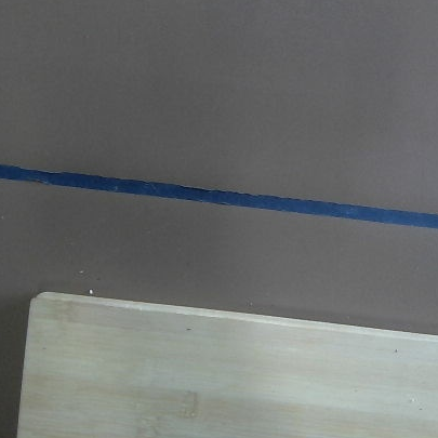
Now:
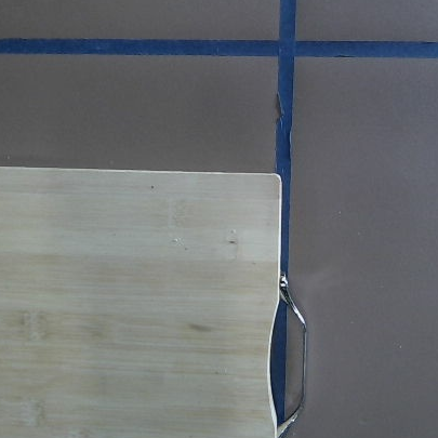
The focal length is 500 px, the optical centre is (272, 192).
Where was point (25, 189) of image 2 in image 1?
[275, 342]
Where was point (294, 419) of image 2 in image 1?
out of view
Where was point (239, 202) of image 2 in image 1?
out of view
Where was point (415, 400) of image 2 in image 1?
out of view
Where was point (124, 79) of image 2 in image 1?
[370, 244]
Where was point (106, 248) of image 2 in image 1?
[347, 402]
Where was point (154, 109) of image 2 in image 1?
[393, 274]
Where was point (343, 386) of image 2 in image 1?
out of view
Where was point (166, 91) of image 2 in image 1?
[406, 258]
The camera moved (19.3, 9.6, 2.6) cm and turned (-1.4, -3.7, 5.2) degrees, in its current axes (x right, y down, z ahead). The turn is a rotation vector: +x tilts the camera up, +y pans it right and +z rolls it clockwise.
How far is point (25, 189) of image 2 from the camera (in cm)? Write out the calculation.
Match in image 1: (275, 342)
Lens distortion: small
With the camera's turn undone = (275, 342) rotated by (1.4, 3.7, -5.2) degrees = (320, 327)
Disparity in x = 320 - 25 = 295 px
Pixels from centre = 320 - 272 = 48 px
Depth = (focal length * move right - pixels from centre * move ahead) / disparity = (500 * 19.3 - 48 * 2.6) / 295 = (9650 - 124.8) / 295 = 9525.2 / 295 = 32.3 cm
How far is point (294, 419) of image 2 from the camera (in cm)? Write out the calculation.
Match in image 1: out of view, so can't triangulate
Depth by eye ≈ 33.0 cm
